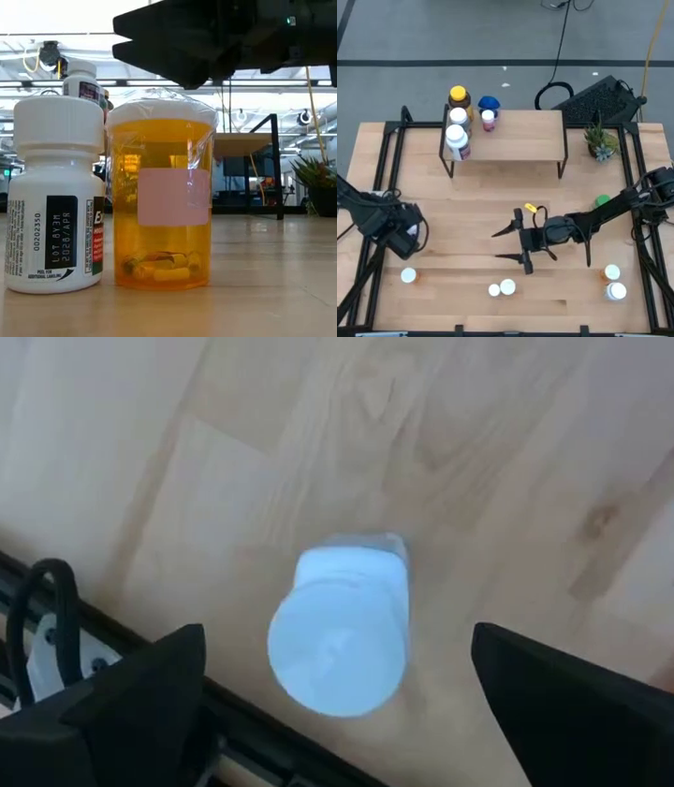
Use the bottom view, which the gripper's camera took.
distance from fingertips to the white-capped bottle at (341, 635)? Measure in inches. Tell me briefly.
=> Estimated at 0.1 inches.
